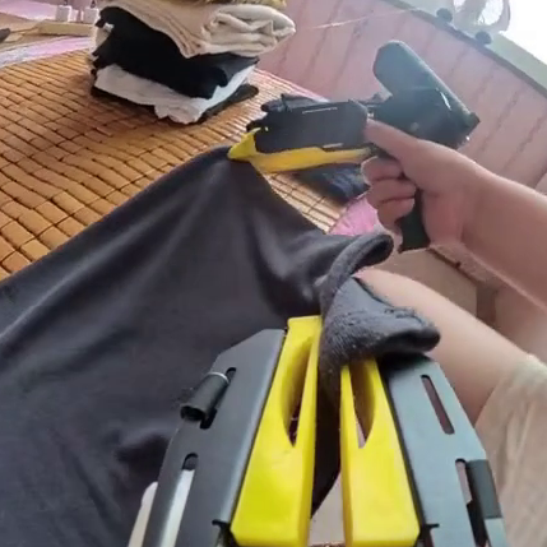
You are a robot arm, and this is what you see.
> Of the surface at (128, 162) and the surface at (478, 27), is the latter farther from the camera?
yes
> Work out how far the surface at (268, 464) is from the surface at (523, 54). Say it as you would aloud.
one hundred fifty-five centimetres
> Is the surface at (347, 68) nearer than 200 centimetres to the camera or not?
yes
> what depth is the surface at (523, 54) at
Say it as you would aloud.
ninety-nine centimetres
